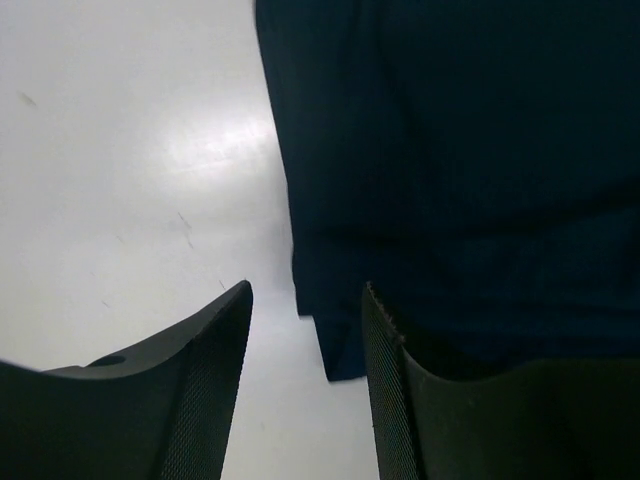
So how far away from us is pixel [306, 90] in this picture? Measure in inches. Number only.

7.4

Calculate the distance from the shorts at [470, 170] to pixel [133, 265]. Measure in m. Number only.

0.189

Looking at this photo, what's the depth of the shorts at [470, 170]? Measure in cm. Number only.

19.5

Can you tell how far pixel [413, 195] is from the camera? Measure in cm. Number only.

20.1

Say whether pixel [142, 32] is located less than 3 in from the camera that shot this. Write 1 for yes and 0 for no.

0

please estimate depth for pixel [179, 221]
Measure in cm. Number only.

21.1

